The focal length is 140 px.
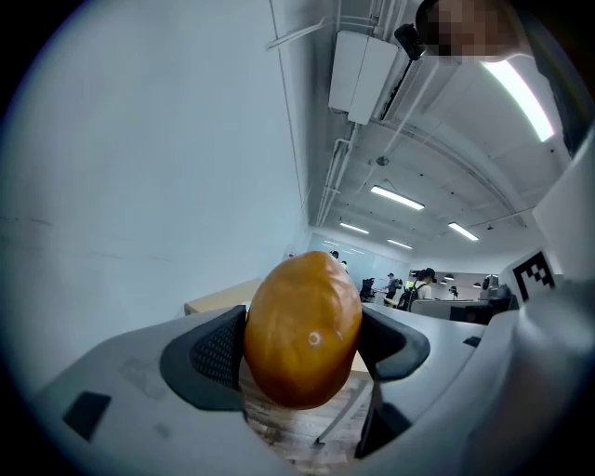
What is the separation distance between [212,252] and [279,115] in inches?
36.64

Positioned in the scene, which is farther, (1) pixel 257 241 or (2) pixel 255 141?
(1) pixel 257 241

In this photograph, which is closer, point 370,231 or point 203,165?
point 203,165

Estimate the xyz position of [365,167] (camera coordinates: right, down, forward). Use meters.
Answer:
(1.526, -1.599, 2.831)

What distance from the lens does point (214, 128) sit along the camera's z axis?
0.381m

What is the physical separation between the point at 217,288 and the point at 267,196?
75.4cm

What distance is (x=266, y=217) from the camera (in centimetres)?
120.3

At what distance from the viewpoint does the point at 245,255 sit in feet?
3.386

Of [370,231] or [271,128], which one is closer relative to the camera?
[271,128]

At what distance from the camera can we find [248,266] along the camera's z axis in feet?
3.786

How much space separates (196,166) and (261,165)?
1.610 ft

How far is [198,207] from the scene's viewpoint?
46.4 cm

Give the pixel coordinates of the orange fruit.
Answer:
(304,330)

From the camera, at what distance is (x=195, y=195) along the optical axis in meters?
0.431

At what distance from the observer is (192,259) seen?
50.7 cm

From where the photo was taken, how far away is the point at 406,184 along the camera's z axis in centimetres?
273.9

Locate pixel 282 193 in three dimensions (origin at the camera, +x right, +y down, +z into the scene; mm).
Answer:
(-173, -455, 1405)

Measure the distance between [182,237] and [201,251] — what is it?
0.136 m
